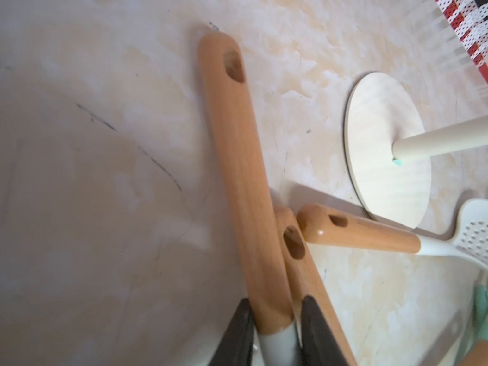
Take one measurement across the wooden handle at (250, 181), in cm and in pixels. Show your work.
Real span ~ 1.8 cm
Edge pixels: (225, 186), (266, 178)
Span in the image = sqrt((266 - 225)**2 + (186 - 178)**2) = 42 px
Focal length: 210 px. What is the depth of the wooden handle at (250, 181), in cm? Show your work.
Depth = focal length * real span / span in the image = 210 * 1.8 / 42 = 9.0 cm
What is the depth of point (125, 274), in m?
0.085
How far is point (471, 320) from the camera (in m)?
0.265
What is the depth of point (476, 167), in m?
0.342
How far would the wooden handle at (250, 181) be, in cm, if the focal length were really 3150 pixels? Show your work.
Depth = focal length * real span / span in the image = 3150 * 1.8 / 42 = 135.0 cm
